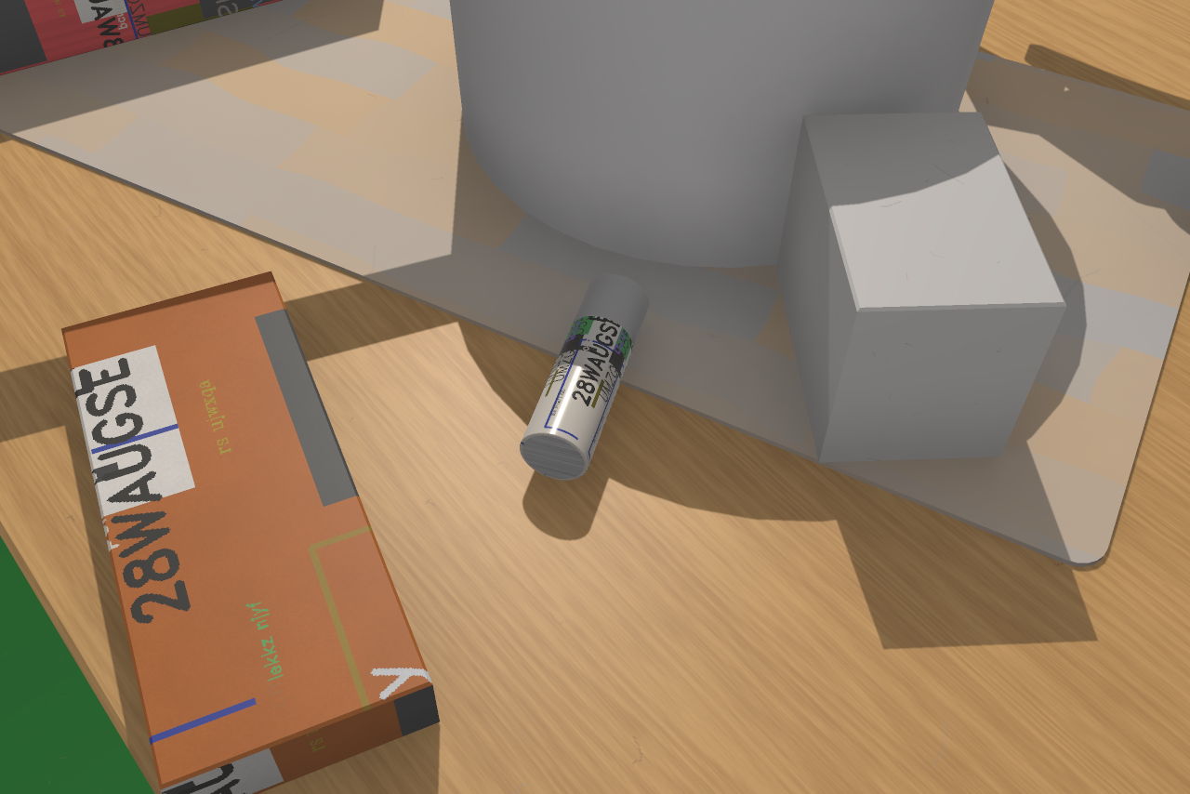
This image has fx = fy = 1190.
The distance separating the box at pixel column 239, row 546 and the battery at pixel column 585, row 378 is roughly 4 inches.
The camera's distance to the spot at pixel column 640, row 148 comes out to 15 inches.
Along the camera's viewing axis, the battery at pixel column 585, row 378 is 14 inches out.
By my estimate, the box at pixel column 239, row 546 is 12 inches from the camera.
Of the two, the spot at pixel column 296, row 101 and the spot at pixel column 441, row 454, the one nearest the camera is the spot at pixel column 441, row 454.
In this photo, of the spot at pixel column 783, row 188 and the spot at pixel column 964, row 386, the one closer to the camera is the spot at pixel column 964, row 386.
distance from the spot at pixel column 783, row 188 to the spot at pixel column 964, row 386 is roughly 4 inches
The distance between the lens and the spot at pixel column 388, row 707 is 11 inches.
